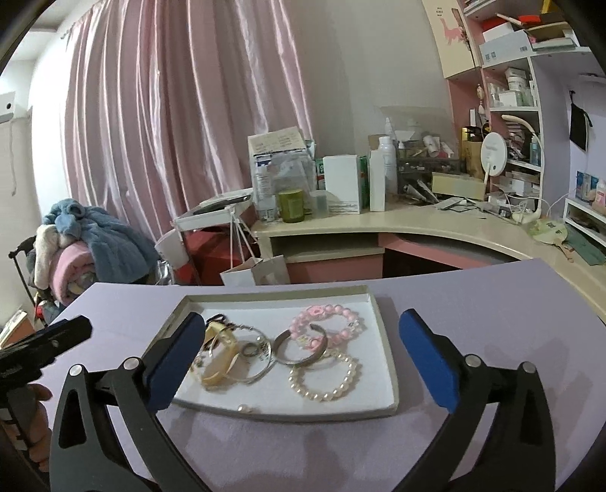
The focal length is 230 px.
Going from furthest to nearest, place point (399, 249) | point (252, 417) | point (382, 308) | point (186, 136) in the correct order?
point (186, 136) > point (399, 249) > point (382, 308) > point (252, 417)

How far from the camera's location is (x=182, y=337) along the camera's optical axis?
0.09 m

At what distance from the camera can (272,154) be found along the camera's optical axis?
768mm

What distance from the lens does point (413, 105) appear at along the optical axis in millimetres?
844

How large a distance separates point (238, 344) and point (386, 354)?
0.605 ft

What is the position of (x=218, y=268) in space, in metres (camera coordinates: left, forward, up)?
(0.273, 0.723, -0.074)

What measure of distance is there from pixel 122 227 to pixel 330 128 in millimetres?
1141

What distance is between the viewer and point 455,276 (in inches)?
13.28

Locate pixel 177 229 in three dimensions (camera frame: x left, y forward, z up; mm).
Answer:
(390, 653, 51)

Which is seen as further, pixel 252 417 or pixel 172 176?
pixel 172 176

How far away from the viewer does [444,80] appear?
766 millimetres

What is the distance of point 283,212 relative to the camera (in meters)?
0.72

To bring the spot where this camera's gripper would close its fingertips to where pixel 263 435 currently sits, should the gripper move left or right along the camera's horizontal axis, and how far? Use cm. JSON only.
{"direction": "left", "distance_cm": 3.8}

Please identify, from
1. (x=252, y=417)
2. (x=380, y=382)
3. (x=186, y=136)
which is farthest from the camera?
(x=186, y=136)

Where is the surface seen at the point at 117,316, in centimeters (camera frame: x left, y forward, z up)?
(37.4, 34.8, -14.3)

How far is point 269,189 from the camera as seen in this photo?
2.278 feet

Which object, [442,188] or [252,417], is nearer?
[252,417]

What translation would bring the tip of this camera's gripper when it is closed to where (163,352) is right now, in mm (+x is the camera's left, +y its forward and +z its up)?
(55, -57, -5)

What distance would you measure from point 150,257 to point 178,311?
38.02 inches

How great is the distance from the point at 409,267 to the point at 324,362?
0.55 metres

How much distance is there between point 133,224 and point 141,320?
3.425ft

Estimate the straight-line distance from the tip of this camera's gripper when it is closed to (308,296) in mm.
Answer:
209

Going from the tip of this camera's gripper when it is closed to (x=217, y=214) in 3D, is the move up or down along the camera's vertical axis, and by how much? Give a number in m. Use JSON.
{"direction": "up", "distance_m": 0.128}

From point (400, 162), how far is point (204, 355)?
0.90 meters

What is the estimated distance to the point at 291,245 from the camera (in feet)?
2.48

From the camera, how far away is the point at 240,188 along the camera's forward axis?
98.1 centimetres

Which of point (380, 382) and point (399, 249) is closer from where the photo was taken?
point (380, 382)
